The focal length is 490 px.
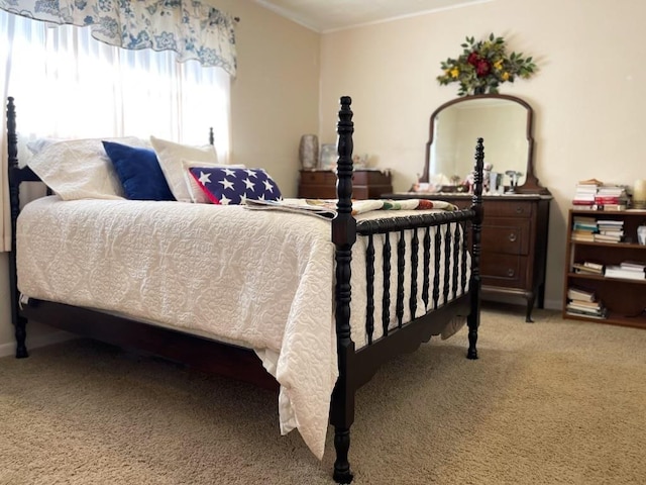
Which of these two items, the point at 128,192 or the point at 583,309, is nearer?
the point at 128,192

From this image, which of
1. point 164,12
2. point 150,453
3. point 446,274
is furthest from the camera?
point 164,12

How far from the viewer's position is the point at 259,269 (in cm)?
151

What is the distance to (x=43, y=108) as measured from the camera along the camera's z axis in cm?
254

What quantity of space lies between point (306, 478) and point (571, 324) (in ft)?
7.86

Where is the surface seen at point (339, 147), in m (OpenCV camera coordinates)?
(0.05, -0.27, 1.38)

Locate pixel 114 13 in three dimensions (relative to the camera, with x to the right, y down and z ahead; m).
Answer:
(-1.17, -1.28, 2.72)

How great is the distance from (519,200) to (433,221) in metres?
1.54

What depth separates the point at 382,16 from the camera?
4066 millimetres

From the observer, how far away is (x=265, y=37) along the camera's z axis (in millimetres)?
3904

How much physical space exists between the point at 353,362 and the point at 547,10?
3.22 m

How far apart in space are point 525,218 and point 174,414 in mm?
2498

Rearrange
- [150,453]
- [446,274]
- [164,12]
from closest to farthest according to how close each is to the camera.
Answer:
[150,453], [446,274], [164,12]

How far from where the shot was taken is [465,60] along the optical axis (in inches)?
149

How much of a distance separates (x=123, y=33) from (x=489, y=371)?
8.80 feet

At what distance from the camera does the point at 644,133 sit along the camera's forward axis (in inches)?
127

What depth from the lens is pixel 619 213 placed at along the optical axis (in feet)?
10.1

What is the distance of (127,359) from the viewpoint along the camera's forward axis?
2.45 metres

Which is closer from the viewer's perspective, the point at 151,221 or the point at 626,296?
the point at 151,221

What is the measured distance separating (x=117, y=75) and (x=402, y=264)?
6.92 feet

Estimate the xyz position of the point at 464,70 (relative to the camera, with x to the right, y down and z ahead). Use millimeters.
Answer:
(1105, -1341, 3779)

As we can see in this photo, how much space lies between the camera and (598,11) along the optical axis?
331 cm

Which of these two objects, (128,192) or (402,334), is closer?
(402,334)
